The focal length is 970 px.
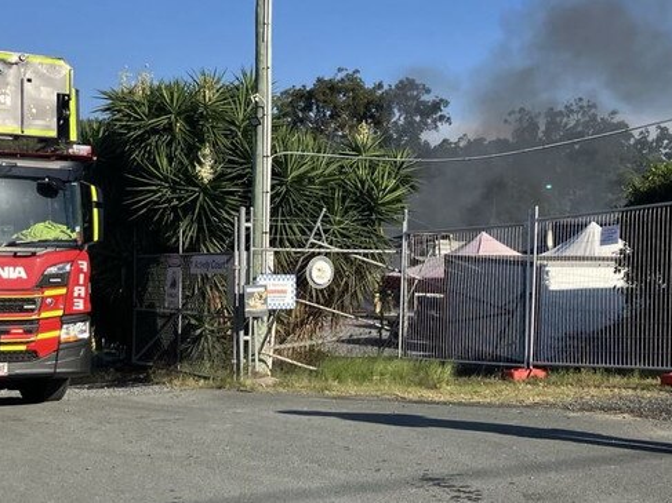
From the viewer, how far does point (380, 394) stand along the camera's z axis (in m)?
11.6

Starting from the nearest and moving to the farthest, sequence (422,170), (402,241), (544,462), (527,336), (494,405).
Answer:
(544,462), (494,405), (527,336), (402,241), (422,170)

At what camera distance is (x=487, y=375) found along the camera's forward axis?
43.7 ft

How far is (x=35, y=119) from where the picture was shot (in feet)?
35.0

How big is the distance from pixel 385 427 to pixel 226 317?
5.20 metres

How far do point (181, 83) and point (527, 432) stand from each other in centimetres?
923

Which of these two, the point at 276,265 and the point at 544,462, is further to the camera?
the point at 276,265

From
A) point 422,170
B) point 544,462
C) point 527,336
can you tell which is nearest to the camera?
point 544,462

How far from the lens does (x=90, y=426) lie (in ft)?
29.7

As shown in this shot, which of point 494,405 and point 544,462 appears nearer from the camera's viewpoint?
point 544,462

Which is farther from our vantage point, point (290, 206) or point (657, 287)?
point (290, 206)

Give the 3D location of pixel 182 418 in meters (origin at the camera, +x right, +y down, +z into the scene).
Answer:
(-1.53, 1.67, 9.61)

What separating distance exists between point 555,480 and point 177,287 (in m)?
8.86

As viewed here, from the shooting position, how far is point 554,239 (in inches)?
533

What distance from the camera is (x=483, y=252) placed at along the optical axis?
1405 cm

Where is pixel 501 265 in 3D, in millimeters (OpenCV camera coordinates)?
(2260, 189, 13324)

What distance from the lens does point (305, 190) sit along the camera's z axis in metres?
15.3

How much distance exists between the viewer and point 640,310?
1171 cm

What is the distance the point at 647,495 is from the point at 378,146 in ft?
37.6

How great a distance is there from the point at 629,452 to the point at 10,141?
7183 millimetres

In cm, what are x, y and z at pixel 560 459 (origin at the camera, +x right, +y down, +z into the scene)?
(166, 154, 722)

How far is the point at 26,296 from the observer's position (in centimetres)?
1011

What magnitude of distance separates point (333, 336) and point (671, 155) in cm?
4184
